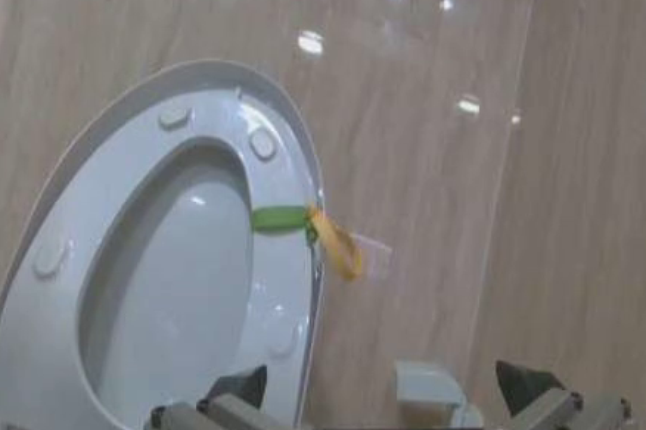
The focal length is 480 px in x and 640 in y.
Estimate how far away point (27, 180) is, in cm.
88.9
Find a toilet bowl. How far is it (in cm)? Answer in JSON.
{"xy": [143, 292], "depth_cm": 64.1}
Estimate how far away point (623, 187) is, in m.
0.499
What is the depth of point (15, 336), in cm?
53.2
